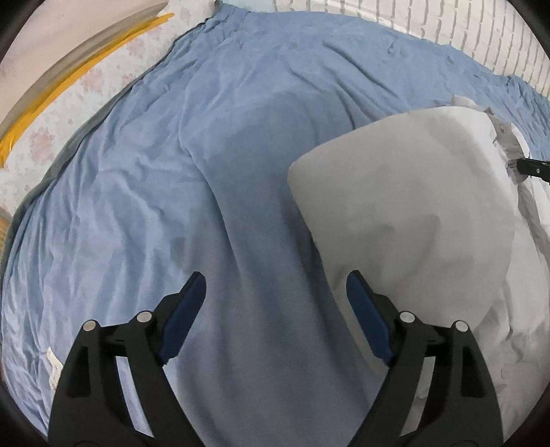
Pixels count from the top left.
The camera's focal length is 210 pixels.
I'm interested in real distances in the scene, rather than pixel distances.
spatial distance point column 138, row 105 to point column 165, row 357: 462 mm
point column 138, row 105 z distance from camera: 317 mm
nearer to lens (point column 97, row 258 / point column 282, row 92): Point column 97, row 258
